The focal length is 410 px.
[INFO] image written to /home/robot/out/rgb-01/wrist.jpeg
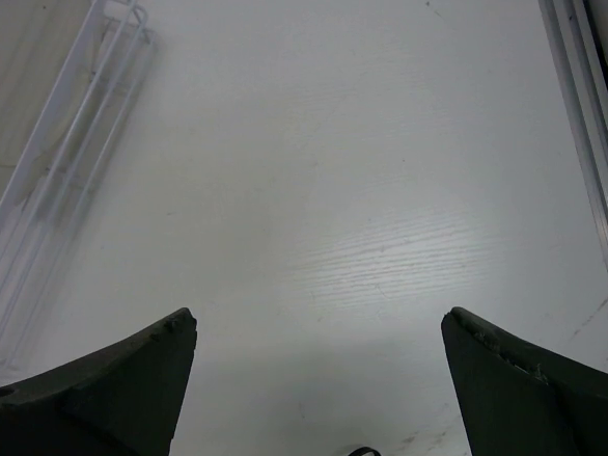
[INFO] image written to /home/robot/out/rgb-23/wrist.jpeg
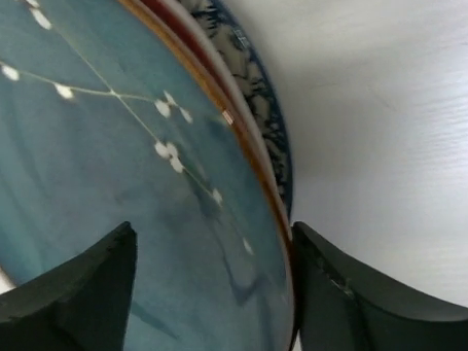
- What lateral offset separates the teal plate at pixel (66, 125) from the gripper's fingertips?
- 2.3 inches left, roughly.
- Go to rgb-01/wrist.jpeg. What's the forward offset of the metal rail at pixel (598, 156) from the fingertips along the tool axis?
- Around 9.2 inches forward.
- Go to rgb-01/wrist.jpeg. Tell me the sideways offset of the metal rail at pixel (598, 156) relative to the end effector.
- Close to 10.2 inches right.
